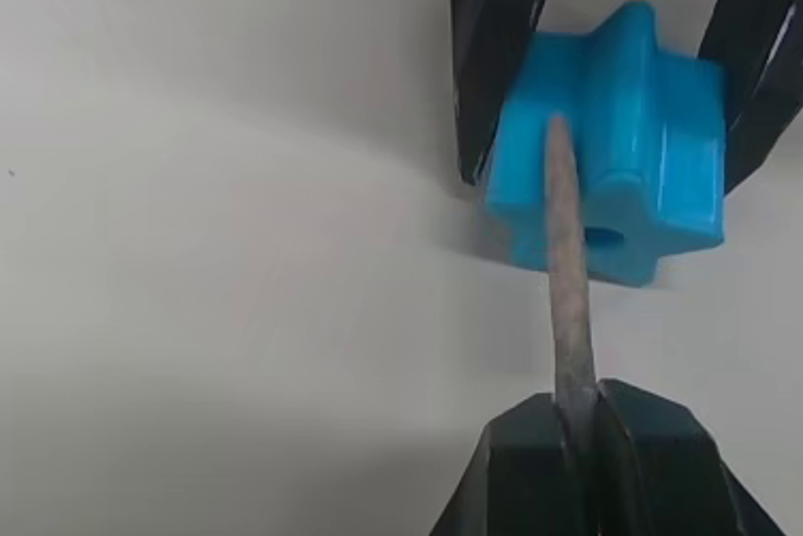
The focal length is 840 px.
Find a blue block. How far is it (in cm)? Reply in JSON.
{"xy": [639, 103], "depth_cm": 11.2}
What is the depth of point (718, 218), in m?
0.12
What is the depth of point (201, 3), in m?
0.14
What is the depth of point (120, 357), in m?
0.12
